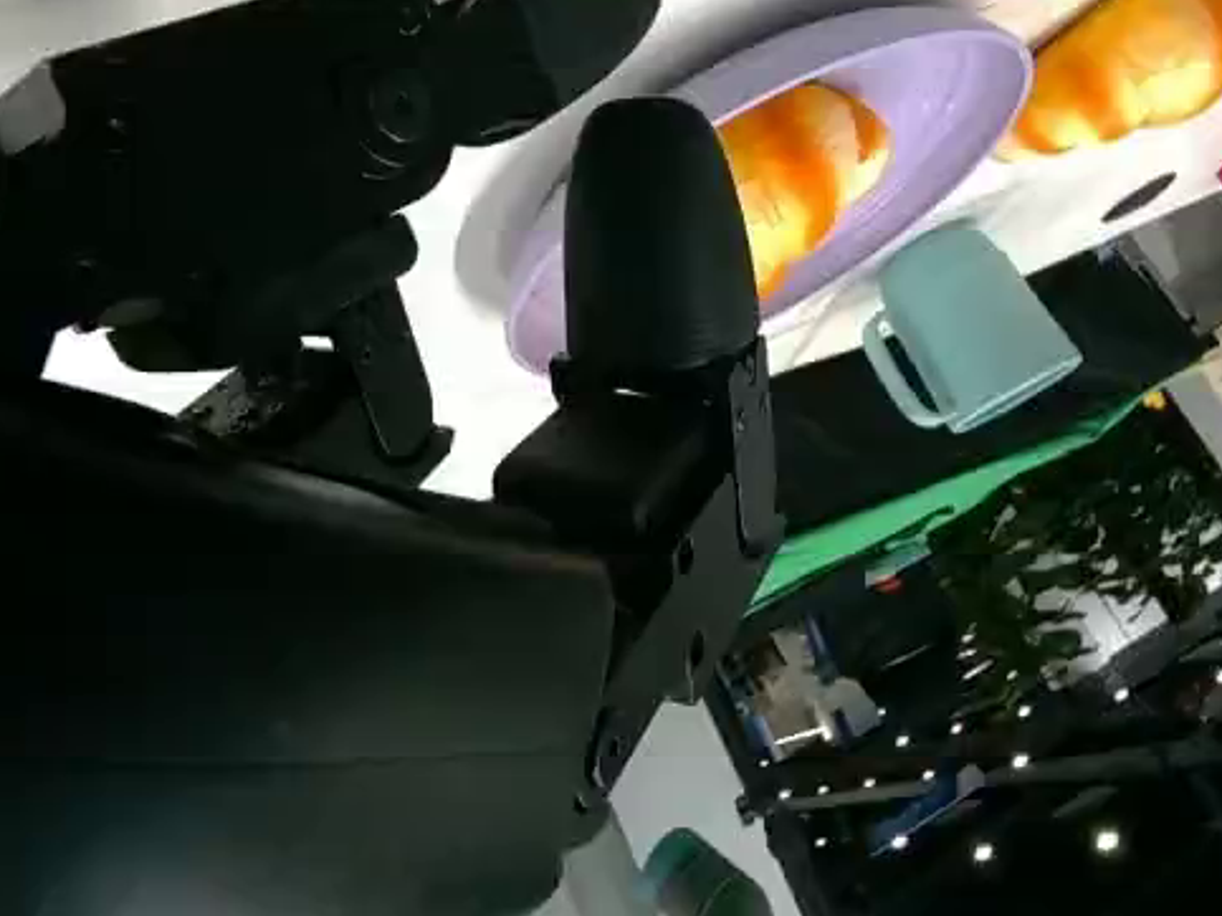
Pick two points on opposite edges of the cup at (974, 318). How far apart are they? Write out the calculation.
Actual size ~ 9.4 cm
Edges: (885, 386), (1024, 281)
Apparent size = sqrt((1024 - 885)**2 + (386 - 281)**2) = 174 px
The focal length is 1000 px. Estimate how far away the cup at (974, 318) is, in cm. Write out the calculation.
Distance = focal length * actual size / apparent size = 1000 * 9.4 / 174 = 54.0 cm
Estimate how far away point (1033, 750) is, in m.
4.008
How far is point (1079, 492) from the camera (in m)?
3.952
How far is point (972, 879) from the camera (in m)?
4.107
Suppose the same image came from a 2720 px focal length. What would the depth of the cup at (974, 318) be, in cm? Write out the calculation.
Distance = focal length * actual size / apparent size = 2720 * 9.4 / 174 = 146.9 cm
